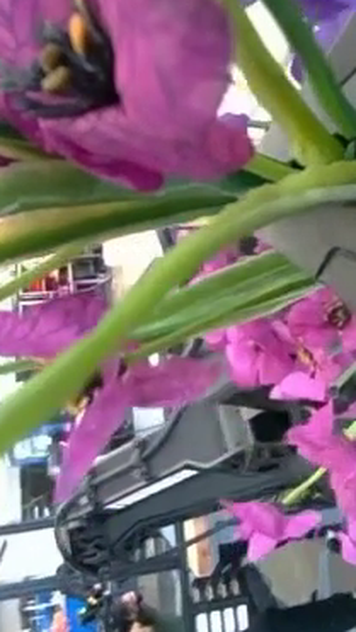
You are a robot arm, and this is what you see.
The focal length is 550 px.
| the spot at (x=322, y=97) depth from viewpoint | 70 millimeters |
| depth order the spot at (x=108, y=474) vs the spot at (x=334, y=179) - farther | The spot at (x=108, y=474) |
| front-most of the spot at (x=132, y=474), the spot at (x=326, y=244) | The spot at (x=326, y=244) |
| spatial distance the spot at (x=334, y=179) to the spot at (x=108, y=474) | 443 millimeters |
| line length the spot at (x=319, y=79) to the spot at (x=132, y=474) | 435 millimeters |
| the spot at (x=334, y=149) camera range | 73 millimeters |
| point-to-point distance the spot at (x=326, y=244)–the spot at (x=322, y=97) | 19 millimeters |
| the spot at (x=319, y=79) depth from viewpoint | 69 millimeters |
